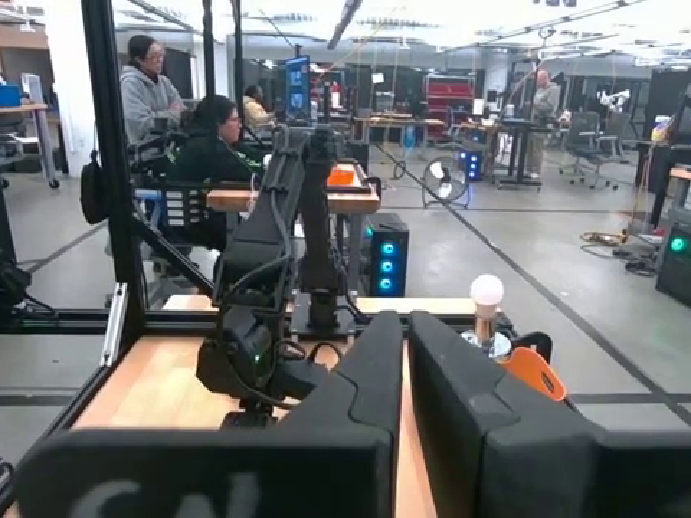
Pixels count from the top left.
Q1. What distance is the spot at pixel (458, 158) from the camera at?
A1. 5.56 m

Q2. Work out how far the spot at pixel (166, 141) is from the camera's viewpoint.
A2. 2.27 m

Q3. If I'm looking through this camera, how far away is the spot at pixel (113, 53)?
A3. 0.72 m

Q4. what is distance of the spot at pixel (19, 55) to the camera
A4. 5.02 m

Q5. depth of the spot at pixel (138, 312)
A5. 0.88 m

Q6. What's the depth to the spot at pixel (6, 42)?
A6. 4.93 m

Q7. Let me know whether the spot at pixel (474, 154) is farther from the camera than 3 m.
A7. yep

